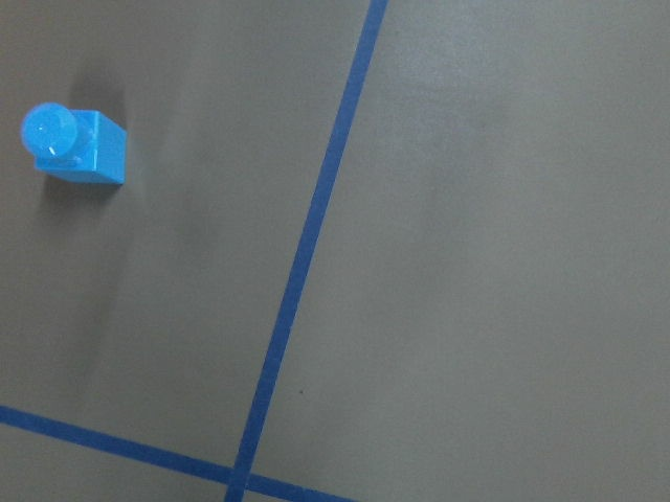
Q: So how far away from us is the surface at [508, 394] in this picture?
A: 28.7 cm.
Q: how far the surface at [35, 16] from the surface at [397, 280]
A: 26.7 cm.
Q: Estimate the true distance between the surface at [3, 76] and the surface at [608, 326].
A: 39.0 cm.
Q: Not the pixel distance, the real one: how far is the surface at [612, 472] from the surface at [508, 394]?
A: 7.9 cm.
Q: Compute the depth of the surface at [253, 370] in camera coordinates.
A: 28.2 cm.
